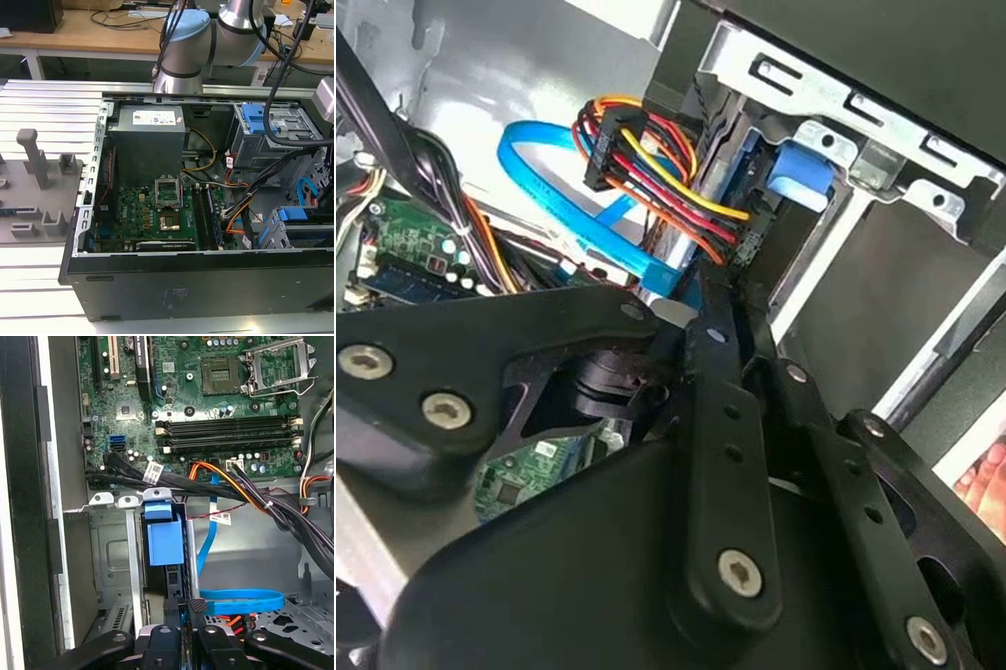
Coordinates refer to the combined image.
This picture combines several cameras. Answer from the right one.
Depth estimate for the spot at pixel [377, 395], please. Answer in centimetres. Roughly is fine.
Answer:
7 cm
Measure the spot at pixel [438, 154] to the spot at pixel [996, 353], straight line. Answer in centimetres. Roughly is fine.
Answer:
22 cm
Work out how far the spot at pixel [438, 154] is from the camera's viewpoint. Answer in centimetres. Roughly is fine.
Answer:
24 cm
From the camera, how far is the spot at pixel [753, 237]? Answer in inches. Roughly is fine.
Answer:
6 in
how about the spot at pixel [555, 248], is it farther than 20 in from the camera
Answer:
no
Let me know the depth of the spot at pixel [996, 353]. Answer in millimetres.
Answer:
154 mm
